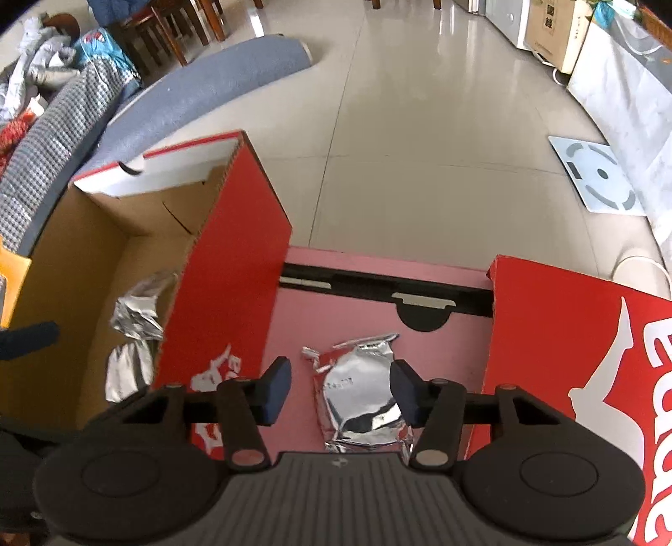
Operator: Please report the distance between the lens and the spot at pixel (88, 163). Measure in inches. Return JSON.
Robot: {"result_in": 31.7}
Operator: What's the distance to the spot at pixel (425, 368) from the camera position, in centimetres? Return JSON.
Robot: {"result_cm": 22.0}
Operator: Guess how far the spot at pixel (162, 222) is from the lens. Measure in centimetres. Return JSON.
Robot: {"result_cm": 28.9}
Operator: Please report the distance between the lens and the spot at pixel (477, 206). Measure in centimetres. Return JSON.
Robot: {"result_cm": 57.8}
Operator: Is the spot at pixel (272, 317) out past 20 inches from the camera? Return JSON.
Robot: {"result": false}
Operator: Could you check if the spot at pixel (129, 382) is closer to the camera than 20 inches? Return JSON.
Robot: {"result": true}
